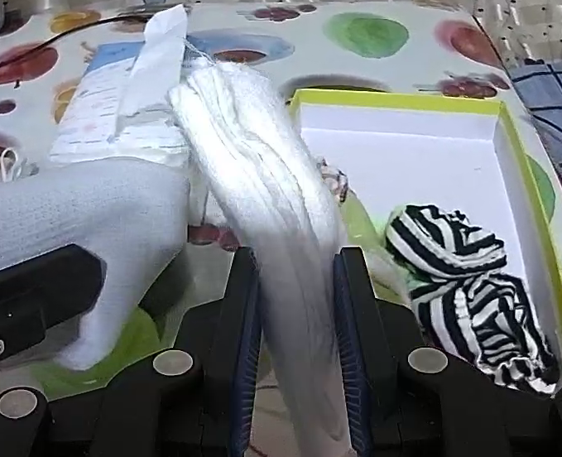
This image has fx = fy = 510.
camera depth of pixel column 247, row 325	96 millimetres.
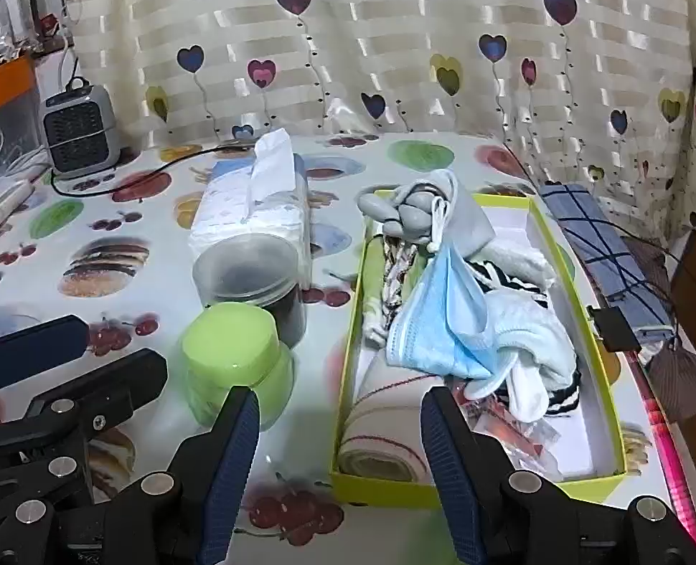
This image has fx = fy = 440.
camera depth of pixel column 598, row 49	618 millimetres.
